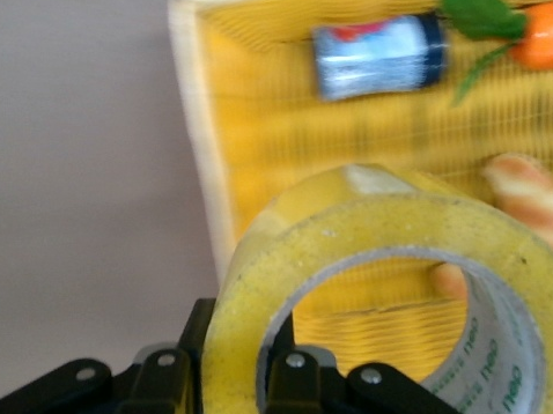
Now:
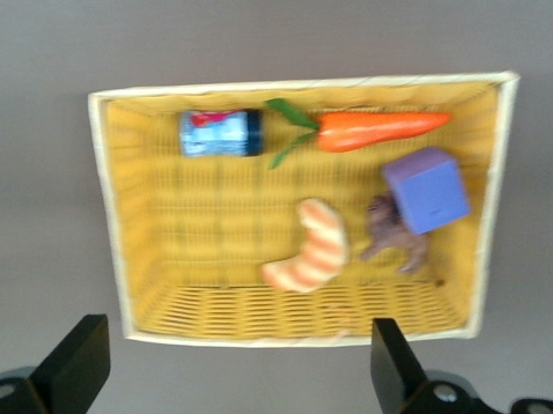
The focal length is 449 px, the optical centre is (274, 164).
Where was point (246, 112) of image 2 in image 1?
[415, 16]
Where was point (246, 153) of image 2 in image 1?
[420, 80]
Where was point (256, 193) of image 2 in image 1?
[418, 156]
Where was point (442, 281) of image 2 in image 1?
out of view
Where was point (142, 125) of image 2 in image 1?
[249, 67]
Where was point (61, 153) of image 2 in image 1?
[129, 132]
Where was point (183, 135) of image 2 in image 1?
[324, 58]
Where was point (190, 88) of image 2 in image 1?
out of view
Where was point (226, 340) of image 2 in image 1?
hidden
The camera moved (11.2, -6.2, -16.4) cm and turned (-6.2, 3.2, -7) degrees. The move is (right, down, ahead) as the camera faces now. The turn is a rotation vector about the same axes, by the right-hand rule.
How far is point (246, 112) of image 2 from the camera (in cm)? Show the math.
Match in image 1: (415, 16)
Lens distortion: small
Without the rotation = (415, 16) rotated by (6.2, -3.2, 7) degrees = (413, -19)
Shift in x = 413 - 246 = 167 px
Pixels from centre = 413 - 274 = 139 px
Depth = (focal length × move right - pixels from centre × move ahead) / shift = (449 × 11.2 - 139 × (-16.4)) / 167 = (5028.8 - (-2279.6)) / 167 = 7308.4 / 167 = 43.8 cm
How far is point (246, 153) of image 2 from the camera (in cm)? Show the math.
Match in image 1: (420, 80)
Lens distortion: small
Without the rotation = (420, 80) rotated by (6.2, -3.2, 7) degrees = (408, 48)
Shift in x = 408 - 246 = 162 px
Pixels from centre = 408 - 274 = 134 px
Depth = (focal length × move right - pixels from centre × move ahead) / shift = (449 × 11.2 - 134 × (-16.4)) / 162 = (5028.8 - (-2197.6)) / 162 = 7226.4 / 162 = 44.6 cm
